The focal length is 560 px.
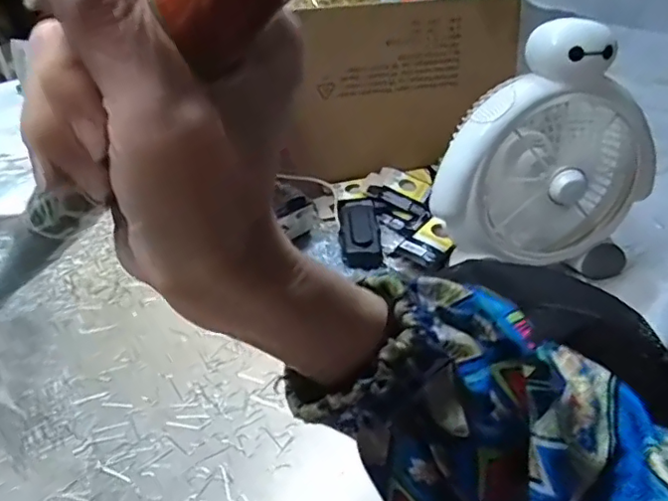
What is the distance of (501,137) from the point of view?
23.65 inches

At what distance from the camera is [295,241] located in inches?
29.17

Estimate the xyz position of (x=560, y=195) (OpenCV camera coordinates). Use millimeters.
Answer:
(245, -60, 609)

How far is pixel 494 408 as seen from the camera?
0.213 m

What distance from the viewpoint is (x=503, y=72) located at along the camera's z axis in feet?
2.732

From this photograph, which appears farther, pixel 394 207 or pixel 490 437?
pixel 394 207

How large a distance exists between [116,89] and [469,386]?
15.8cm

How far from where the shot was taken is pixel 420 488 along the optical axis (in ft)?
0.755

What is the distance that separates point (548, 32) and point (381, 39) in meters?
0.251

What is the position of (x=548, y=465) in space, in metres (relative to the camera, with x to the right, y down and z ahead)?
(0.081, 0.081, 0.212)

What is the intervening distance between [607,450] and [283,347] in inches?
5.87

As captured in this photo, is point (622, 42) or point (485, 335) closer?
point (485, 335)

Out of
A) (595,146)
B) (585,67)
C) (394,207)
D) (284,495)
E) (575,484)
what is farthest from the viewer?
(394,207)

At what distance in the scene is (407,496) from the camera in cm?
23.6

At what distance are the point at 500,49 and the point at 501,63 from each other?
0.92 inches

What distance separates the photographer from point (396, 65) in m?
0.749

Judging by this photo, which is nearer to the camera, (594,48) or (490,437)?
(490,437)

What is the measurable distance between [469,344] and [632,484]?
0.097 m

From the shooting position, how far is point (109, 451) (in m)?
0.485

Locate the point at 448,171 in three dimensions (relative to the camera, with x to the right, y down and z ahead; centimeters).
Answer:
(12.9, -8.9, 63.1)

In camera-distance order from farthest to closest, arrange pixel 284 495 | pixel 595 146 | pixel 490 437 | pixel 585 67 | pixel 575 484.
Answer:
pixel 595 146 > pixel 585 67 > pixel 284 495 > pixel 575 484 > pixel 490 437

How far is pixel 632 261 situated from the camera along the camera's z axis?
690mm

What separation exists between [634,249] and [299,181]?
0.449 m
